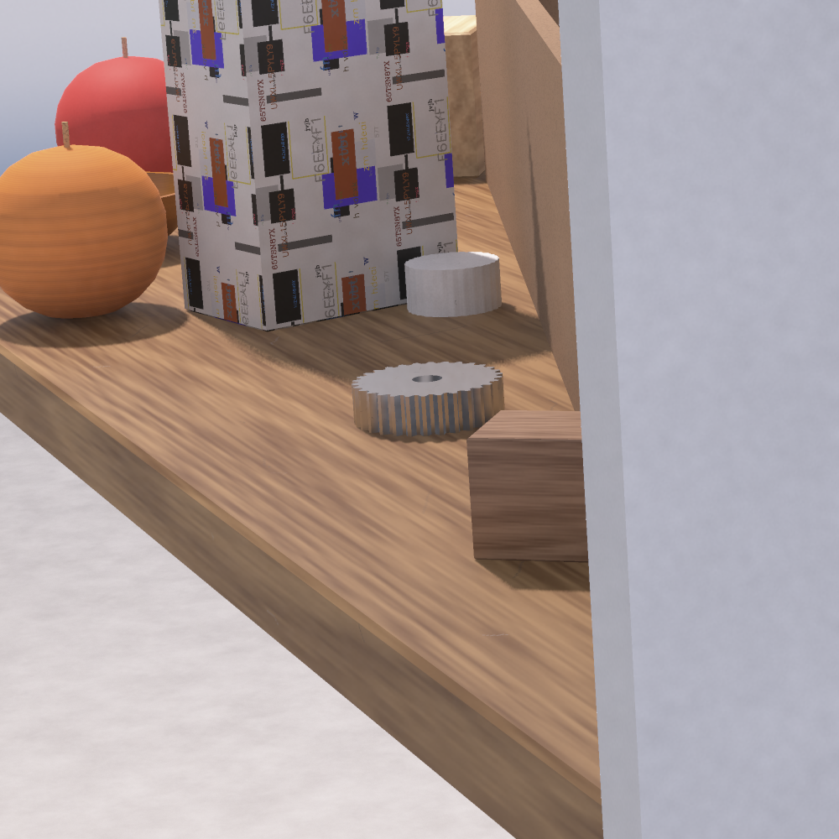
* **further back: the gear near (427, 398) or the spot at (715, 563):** the gear near (427, 398)
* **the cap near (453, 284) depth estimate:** 3.9ft
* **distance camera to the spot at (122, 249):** 4.0ft
